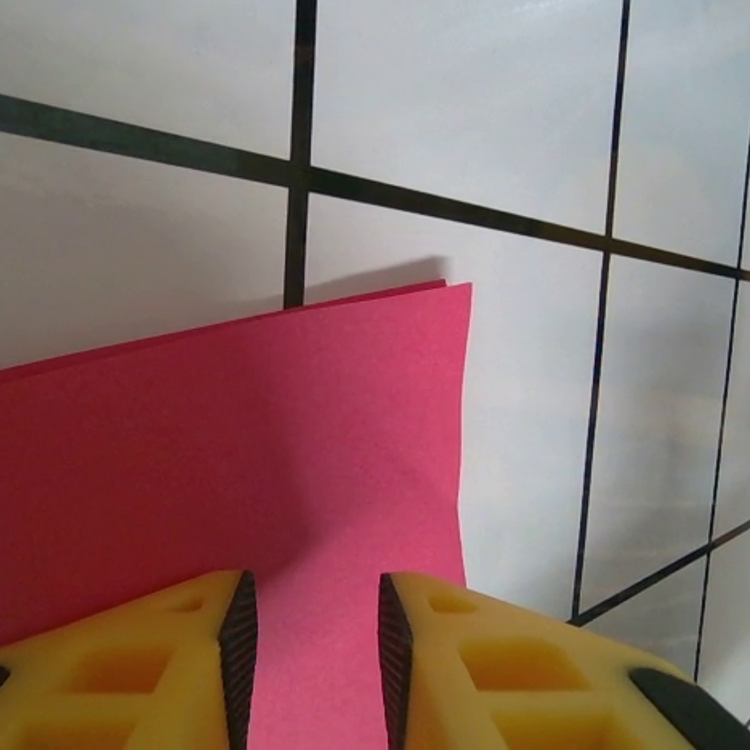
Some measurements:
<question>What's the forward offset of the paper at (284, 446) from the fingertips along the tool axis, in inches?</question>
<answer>0.5 in</answer>
